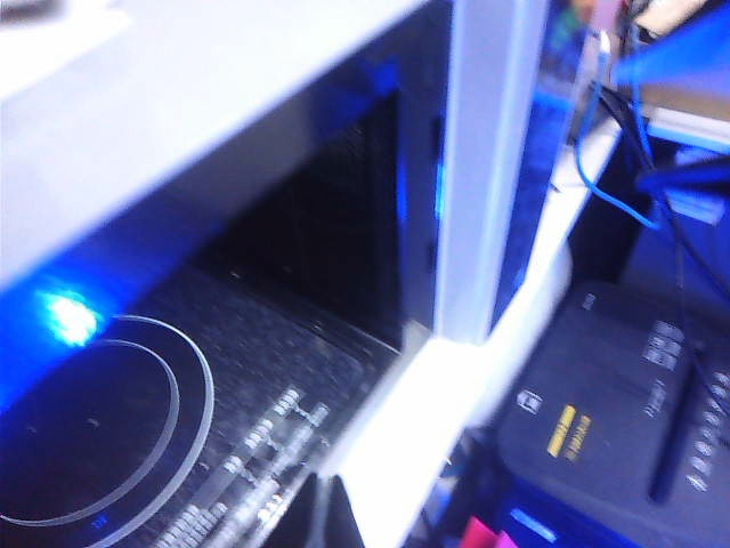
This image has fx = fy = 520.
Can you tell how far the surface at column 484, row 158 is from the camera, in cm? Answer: Approx. 25.8 centimetres.
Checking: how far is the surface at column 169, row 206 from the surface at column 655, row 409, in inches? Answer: Approx. 25.6 inches.
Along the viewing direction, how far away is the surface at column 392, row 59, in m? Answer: Approx. 0.187 metres.
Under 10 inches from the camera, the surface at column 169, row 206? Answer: Yep.
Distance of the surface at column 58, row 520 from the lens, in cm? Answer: Approx. 27.6 centimetres.
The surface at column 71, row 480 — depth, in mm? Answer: Approx. 289 millimetres.
